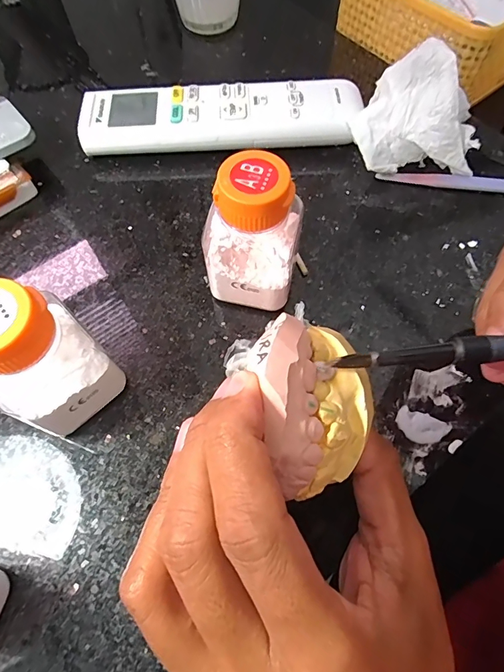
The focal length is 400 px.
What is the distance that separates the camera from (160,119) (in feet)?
0.805

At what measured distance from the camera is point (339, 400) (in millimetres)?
127

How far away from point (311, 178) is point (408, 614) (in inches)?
8.87

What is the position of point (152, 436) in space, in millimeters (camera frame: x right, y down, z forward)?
(-46, 46, 183)

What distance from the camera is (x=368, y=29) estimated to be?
30.1 cm

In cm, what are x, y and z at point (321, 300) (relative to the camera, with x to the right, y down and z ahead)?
(3.8, -1.9, 21.3)

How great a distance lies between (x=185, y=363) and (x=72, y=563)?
0.095m

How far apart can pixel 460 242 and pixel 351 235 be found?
6.2 cm

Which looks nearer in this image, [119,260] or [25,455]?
[25,455]

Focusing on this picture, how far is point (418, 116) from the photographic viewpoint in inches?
8.79

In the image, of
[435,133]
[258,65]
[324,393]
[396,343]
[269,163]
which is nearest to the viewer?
[324,393]

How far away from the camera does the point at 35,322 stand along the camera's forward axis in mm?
134

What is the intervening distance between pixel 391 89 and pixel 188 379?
0.199 metres

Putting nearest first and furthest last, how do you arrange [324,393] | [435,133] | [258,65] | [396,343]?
1. [324,393]
2. [396,343]
3. [435,133]
4. [258,65]

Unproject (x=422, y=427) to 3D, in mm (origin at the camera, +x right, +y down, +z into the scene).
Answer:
(79, 42, 183)

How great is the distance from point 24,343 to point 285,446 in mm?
91

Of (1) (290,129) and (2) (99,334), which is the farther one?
(1) (290,129)

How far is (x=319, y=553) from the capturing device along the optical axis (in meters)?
0.165

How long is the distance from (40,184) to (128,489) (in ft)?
0.644

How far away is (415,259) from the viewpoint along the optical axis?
0.735 ft

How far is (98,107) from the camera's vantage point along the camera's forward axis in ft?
0.828

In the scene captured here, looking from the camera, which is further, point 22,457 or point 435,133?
point 435,133

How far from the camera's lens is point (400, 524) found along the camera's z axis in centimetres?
13.7
